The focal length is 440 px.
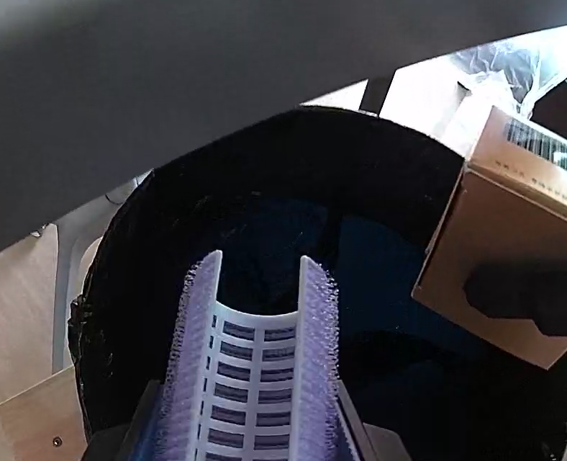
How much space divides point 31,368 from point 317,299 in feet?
2.756

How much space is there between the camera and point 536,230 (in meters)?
0.092

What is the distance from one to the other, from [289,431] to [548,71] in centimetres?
45.7

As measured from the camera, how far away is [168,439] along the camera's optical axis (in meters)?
0.077

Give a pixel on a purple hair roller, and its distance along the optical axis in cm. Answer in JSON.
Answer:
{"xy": [255, 404], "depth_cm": 8.2}

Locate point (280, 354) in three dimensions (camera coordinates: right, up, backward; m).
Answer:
(0.000, -0.026, -0.091)

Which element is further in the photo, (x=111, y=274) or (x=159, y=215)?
(x=159, y=215)

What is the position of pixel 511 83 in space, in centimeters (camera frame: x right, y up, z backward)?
(23.0, 15.4, -38.6)

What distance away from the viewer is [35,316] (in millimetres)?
794

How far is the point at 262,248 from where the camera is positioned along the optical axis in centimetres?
20.7

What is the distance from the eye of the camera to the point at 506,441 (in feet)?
0.568

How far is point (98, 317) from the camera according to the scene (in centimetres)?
14.2

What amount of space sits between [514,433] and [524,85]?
34.0 centimetres

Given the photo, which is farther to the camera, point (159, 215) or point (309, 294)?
point (159, 215)

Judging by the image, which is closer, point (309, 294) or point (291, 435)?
point (291, 435)

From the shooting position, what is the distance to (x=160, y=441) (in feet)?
0.254

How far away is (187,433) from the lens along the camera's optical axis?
0.075 metres

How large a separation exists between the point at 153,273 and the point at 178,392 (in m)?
0.097
